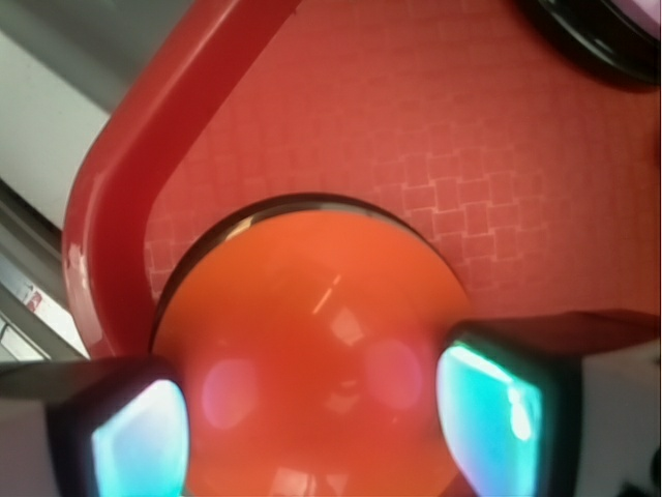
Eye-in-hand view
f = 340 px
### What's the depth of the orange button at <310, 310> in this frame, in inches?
3.0

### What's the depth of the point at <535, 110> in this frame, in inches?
3.9

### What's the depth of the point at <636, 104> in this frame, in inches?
3.8

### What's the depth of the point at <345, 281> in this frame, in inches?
3.0

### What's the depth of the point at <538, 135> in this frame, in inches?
3.9

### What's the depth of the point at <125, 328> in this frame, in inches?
3.8

